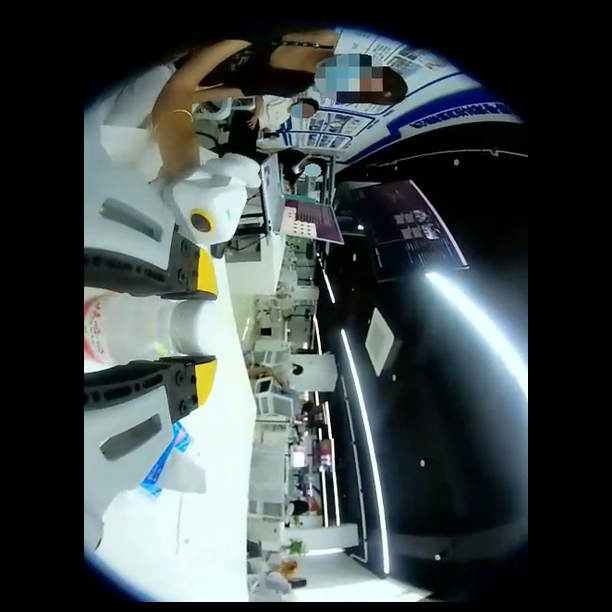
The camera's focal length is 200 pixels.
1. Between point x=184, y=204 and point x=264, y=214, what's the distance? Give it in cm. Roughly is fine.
about 51 centimeters
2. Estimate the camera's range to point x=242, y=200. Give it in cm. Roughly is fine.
about 14 centimeters
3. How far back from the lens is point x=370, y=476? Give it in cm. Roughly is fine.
about 331 centimeters
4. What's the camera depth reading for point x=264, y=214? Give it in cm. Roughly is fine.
about 56 centimeters
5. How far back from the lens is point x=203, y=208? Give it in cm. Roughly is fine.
about 12 centimeters
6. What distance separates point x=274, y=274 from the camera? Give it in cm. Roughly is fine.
about 198 centimeters
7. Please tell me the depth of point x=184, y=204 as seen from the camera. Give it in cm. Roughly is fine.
about 12 centimeters
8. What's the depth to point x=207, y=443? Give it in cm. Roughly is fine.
about 40 centimeters
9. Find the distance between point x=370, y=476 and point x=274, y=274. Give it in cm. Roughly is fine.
about 462 centimeters
